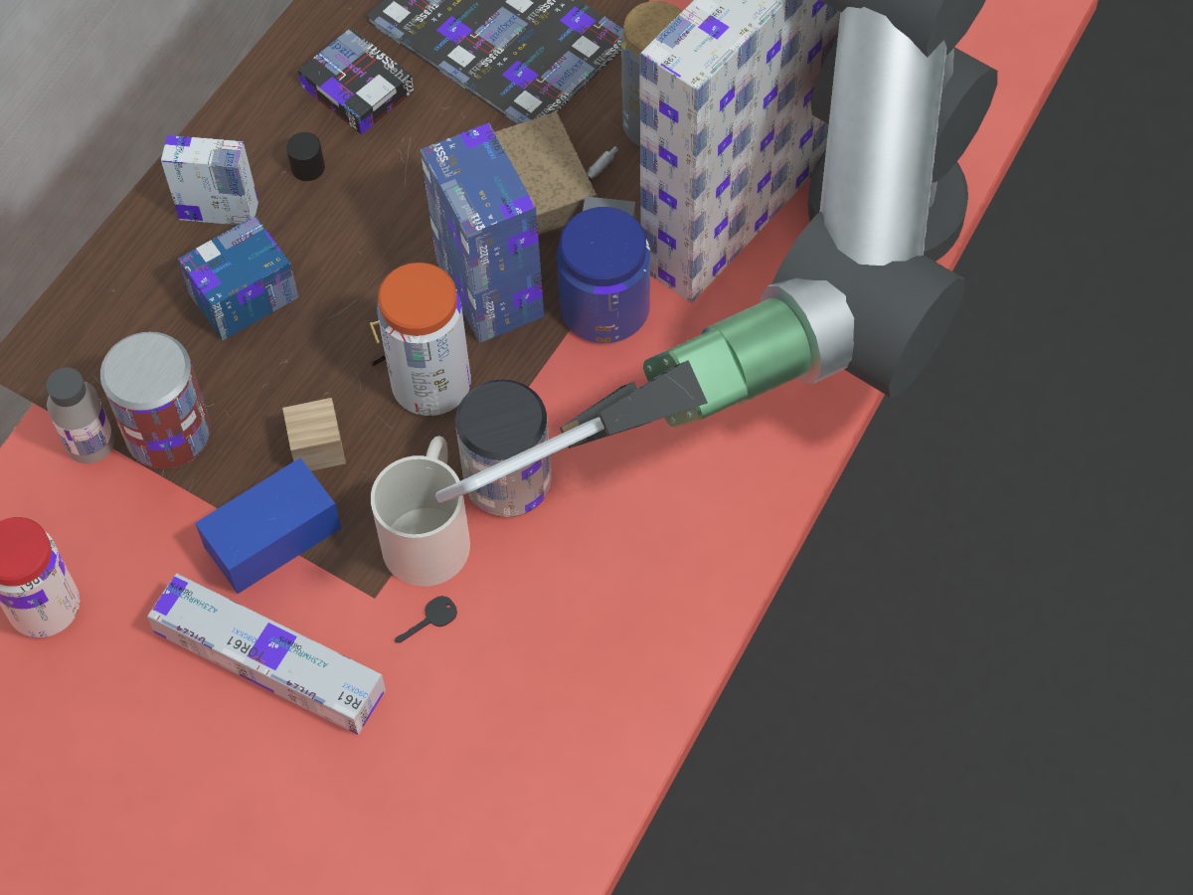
Is the box at <266, 653> nearer than 1 m to the camera or not? Answer yes or no. Answer: no
What's the camera's distance to the jar at <34, 580> (m)? Answer: I'd say 1.85 m.
Depth check: is pixel <995, 209> in front of pixel <694, 157> from the camera's point of view? Answer yes or no. Answer: no
Distance from camera: which is greater, pixel <1089, 60> or the block at <314, 434>? Answer: It would be pixel <1089, 60>.
What's the range from the camera to pixel <768, 131> (m)? Answer: Its depth is about 1.98 m.
